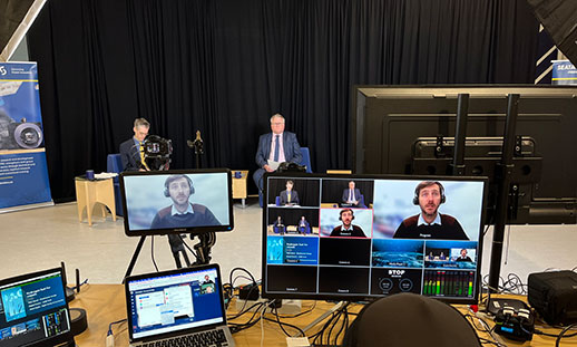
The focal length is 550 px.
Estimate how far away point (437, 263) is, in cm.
134.7
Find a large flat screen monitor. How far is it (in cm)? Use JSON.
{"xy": [372, 235], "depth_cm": 134.9}
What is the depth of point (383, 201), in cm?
133.4
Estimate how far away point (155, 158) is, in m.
1.71
